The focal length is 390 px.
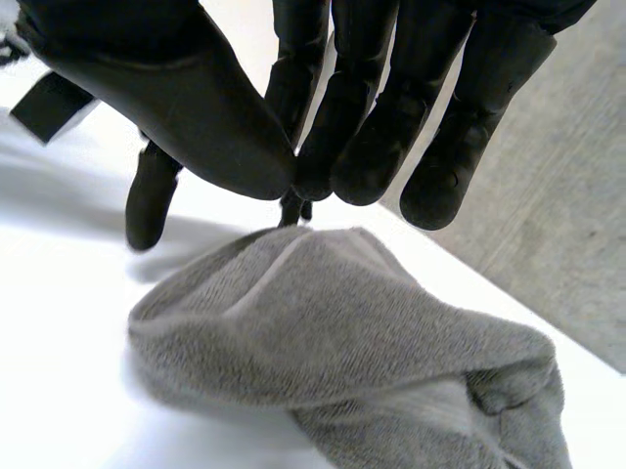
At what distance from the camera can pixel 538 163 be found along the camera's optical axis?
0.630 meters

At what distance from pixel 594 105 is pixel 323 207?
447 mm

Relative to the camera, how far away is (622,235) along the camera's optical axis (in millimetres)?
561

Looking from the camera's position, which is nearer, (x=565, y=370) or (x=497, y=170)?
(x=565, y=370)

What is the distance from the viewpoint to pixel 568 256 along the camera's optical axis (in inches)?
23.80

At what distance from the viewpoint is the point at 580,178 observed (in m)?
0.594

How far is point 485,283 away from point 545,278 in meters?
0.091

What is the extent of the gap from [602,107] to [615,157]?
7.9 centimetres

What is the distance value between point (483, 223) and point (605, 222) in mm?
176

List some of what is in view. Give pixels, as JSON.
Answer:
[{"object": "towel", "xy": [333, 333]}]

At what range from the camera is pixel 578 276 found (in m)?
0.596

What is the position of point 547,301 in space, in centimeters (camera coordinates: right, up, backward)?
(38.8, -11.5, -62.4)

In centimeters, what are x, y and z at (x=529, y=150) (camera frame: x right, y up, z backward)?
(36.7, 13.4, -63.9)

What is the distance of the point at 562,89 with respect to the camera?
60.6cm

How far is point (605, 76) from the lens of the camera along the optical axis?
571 millimetres

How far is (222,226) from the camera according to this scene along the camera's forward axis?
50.2cm

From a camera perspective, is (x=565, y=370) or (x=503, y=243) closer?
(x=565, y=370)
